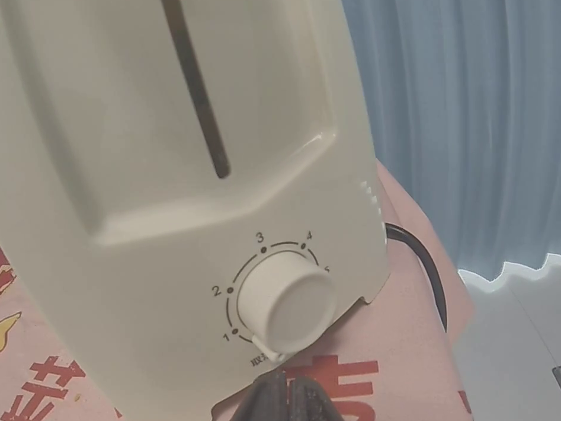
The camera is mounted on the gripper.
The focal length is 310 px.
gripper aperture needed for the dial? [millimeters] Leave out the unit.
27
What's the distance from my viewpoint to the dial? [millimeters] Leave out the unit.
81
